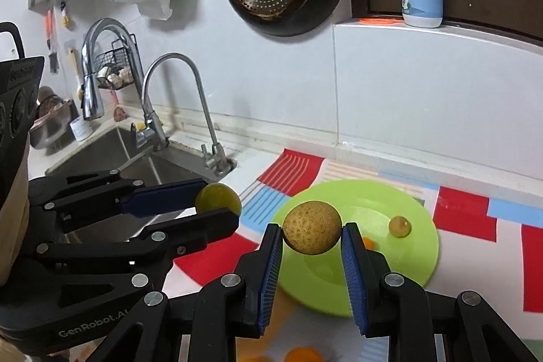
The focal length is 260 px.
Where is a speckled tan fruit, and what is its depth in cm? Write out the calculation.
Position in the image: (312, 227)
Edges: (307, 201), (318, 254)
Size in the image = √((318 - 307)² + (254 - 201)²) = 54 px
True size ≈ 2.5 cm
Depth = focal length · true size / size in the image = 260 · 2.5 / 54 = 12.0 cm
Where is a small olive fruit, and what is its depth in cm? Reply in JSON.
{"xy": [399, 226], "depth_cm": 30.8}
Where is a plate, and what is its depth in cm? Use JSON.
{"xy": [417, 250], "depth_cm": 28.6}
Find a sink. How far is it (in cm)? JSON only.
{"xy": [108, 148], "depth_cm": 78.7}
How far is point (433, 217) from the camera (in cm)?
34.0
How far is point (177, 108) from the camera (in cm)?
66.8
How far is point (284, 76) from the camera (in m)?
0.44
